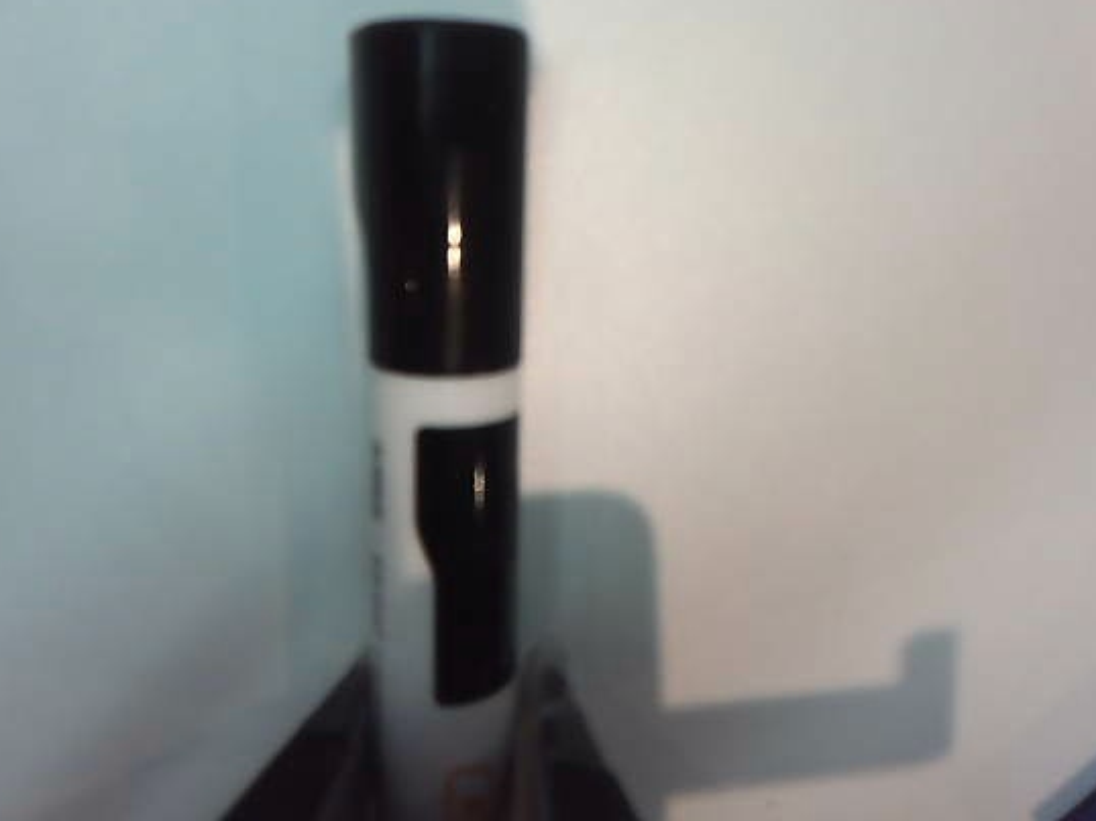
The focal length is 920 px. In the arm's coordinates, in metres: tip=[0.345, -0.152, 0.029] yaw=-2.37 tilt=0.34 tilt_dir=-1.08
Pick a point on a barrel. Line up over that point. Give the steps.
Barrel: pixel (443, 455)
Spot straight below the gripper: (448, 704)
Offset right in the picture ≈ 0.000 m
Offset up in the picture ≈ 0.028 m
Picture right, in the arm's axes = (cos(yaw), sin(yaw)) = (cos(-2.37), sin(-2.37)) = (-0.717, -0.697)
Picture up, in the arm's axes = (-sin(yaw), cos(yaw)) = (0.697, -0.717)
Move = offset right × picture right + offset up × picture up = 0.000 × (-0.717, -0.697) + 0.028 × (0.697, -0.717) = (0.020, -0.020) m
Target = tip + move = (0.345, -0.152) + (0.020, -0.020) = (0.365, -0.172) m
Length of the move = √(0.020² + (-0.020)²) = 0.028 m
Lined up before the move (within 0.02 m)? 0.028 ≥ 0.02, so no
